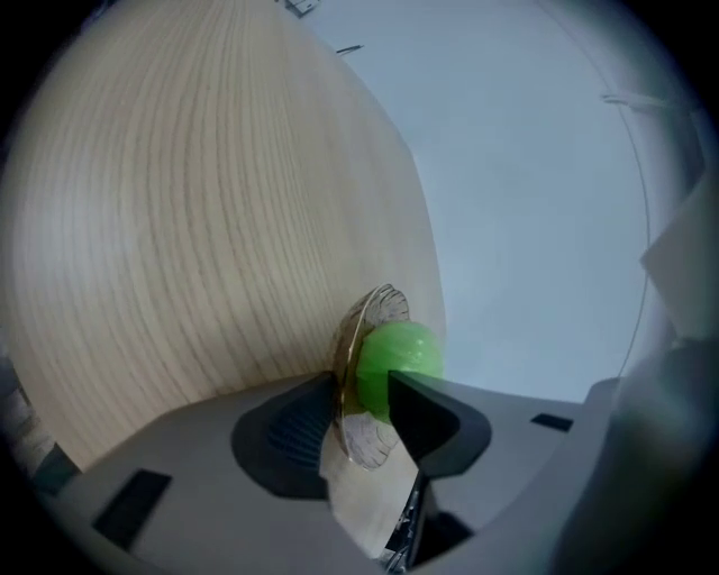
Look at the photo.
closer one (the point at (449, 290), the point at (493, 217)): the point at (493, 217)
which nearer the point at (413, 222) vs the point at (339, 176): the point at (339, 176)
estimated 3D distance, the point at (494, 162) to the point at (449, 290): 67.0 centimetres
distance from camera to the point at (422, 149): 66.5 centimetres
